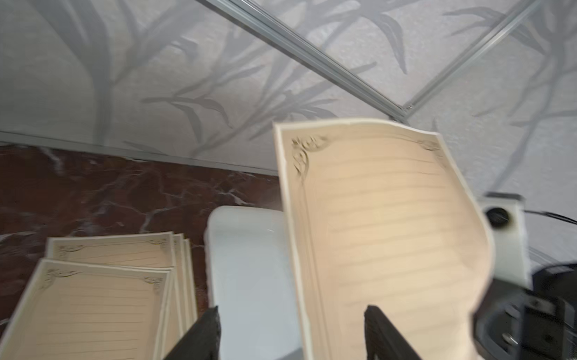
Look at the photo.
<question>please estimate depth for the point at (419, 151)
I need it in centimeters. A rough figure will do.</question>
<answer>21 centimeters</answer>
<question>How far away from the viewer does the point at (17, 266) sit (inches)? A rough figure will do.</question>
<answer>14 inches</answer>
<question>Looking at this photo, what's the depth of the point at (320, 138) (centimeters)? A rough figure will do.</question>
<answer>19 centimeters</answer>
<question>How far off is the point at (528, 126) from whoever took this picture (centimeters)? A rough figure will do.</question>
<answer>62 centimeters</answer>
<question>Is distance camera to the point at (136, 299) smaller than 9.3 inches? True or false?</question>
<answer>false</answer>
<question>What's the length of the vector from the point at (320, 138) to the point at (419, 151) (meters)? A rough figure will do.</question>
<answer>0.09 meters</answer>
